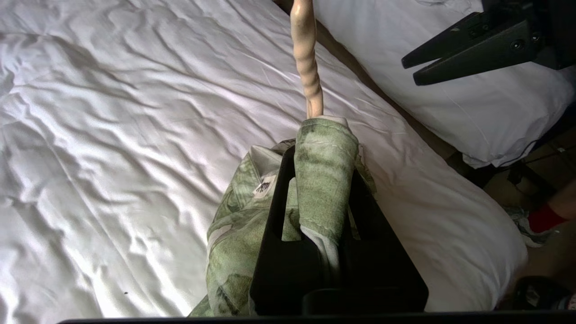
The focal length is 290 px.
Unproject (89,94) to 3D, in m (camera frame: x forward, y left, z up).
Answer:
(0.449, 0.308, 0.111)

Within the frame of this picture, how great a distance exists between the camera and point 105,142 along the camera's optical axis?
0.420 meters

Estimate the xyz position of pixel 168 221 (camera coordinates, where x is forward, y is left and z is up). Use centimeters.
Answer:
(38.3, 15.8, -7.2)

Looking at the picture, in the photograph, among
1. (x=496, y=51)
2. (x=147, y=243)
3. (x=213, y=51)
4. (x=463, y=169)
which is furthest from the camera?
(x=463, y=169)

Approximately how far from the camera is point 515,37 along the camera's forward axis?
0.595 feet

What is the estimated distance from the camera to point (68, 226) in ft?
1.160

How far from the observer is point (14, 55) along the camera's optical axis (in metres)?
0.458

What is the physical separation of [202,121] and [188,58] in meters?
0.160

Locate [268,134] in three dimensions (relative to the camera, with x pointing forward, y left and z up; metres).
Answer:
(0.495, 0.034, 0.053)

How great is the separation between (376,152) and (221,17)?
1.457ft

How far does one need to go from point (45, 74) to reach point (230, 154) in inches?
12.28

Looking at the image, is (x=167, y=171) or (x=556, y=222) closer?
(x=167, y=171)

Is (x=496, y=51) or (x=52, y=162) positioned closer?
(x=496, y=51)

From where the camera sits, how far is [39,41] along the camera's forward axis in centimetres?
48.1

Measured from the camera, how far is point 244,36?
0.626m

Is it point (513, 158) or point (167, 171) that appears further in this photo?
point (513, 158)

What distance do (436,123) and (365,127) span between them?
704 millimetres

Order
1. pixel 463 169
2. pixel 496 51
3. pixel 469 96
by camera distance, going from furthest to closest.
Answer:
1. pixel 463 169
2. pixel 469 96
3. pixel 496 51

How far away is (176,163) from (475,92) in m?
0.992

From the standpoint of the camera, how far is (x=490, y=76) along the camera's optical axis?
0.936 m

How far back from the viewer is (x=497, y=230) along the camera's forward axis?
0.514m

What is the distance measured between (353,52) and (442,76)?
94.9 centimetres

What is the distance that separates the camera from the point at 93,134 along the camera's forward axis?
42.2 centimetres
